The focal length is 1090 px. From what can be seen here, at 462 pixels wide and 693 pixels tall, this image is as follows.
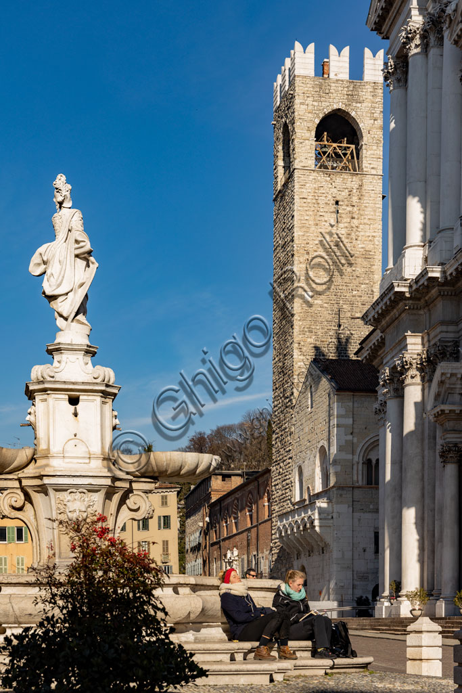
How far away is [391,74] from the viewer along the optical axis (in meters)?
37.0

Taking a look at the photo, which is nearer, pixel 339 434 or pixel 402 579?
pixel 402 579

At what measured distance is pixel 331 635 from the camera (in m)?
14.1

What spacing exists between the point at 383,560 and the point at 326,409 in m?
18.9

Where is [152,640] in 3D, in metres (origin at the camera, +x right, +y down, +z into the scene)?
(-0.60, 2.24, 8.32)

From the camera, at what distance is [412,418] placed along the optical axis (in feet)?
107

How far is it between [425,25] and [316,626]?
24.8 metres

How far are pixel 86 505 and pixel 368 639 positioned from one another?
48.9ft

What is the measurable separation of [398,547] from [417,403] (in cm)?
465

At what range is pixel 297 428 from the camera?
198ft

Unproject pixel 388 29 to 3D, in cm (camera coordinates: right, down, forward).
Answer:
(553, -1111, 3825)

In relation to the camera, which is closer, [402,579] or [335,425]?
[402,579]

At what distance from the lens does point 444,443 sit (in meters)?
30.2

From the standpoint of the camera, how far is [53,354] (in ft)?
47.8

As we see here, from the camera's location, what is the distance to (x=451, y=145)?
103 ft

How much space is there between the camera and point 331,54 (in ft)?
216

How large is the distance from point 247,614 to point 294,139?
53.4m

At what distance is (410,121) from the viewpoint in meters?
34.9

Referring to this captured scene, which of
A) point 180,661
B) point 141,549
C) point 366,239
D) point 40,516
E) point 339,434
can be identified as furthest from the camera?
point 366,239

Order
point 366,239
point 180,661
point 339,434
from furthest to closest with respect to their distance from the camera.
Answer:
point 366,239
point 339,434
point 180,661

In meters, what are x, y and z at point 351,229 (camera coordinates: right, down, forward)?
(7.01, -6.83, 63.47)

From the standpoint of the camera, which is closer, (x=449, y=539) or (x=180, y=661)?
(x=180, y=661)

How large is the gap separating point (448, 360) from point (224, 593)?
19.3m
